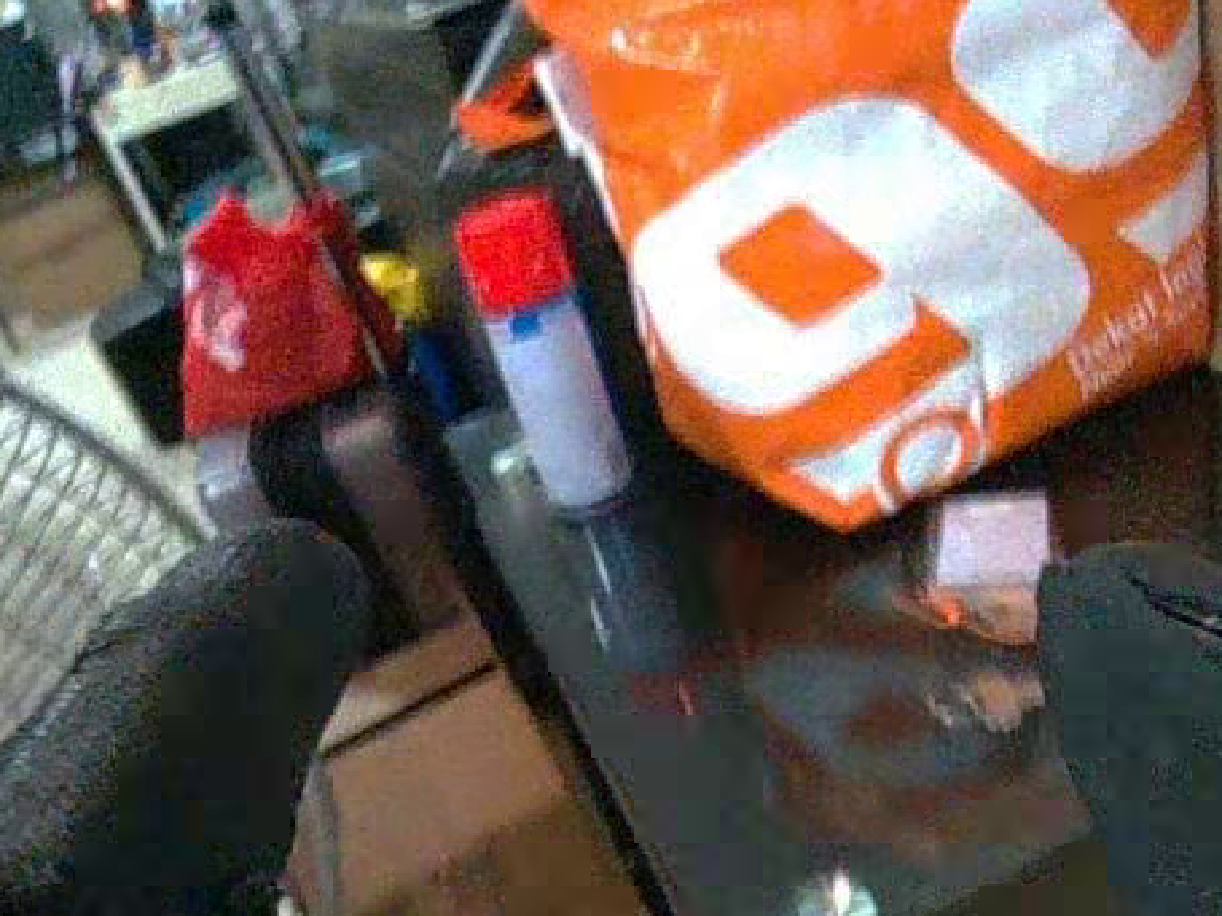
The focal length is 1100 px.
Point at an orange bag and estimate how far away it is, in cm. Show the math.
Position in the image: (893, 89)
Edge pixels: (627, 247), (1200, 53)
Size in the image = sqrt((1200 - 627)^2 + (247 - 53)^2) = 605 px
Actual size: about 28.6 cm
Distance = focal length * actual size / size in the image = 1100 * 28.6 / 605 = 52.0 cm
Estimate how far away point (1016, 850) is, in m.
0.401
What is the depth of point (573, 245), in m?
0.642
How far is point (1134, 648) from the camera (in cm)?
8.3
